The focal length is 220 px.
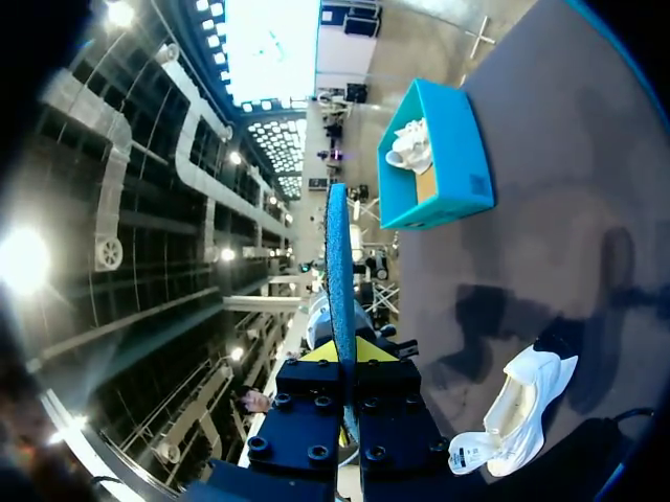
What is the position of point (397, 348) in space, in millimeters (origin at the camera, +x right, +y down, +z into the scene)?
(49, 95, 211)

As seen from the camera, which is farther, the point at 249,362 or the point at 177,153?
the point at 249,362

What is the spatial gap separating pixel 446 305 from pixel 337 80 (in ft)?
20.281

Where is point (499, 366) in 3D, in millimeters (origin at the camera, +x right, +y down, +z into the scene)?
(300, 219, 325)

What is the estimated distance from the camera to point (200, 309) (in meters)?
4.907

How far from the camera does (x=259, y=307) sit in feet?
19.414

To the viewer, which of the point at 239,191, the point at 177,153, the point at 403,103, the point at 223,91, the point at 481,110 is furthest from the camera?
the point at 239,191

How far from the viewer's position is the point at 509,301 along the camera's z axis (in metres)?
0.328

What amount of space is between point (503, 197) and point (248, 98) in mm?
1788

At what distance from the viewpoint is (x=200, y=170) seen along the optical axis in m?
4.432

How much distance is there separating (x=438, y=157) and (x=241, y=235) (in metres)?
7.642

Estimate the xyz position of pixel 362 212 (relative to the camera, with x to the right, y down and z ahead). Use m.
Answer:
(0.258, -0.876, 4.295)

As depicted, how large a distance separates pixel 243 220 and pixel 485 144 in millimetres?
7642

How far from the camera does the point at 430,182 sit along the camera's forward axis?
61.8cm

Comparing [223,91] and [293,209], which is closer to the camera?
[223,91]

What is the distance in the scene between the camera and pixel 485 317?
1.295 ft

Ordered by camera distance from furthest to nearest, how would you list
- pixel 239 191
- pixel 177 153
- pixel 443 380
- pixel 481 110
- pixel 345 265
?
pixel 239 191, pixel 177 153, pixel 443 380, pixel 481 110, pixel 345 265

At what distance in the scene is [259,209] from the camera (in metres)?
6.983

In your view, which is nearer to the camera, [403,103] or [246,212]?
[403,103]

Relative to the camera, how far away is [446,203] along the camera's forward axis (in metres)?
0.375

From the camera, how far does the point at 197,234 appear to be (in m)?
4.900

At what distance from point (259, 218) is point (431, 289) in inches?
287.46

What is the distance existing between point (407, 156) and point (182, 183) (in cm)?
547.1
